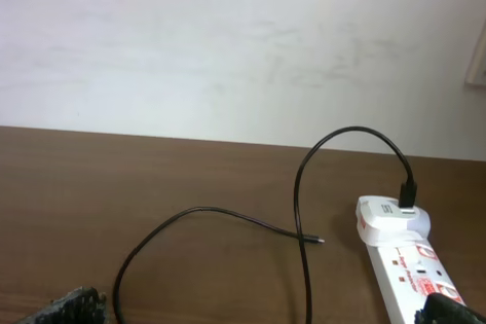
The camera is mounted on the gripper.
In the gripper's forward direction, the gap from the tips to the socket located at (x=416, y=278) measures 17.5 centimeters.
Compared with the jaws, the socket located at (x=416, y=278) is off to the right.
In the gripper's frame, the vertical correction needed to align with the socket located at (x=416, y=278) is 13.7 centimeters down.
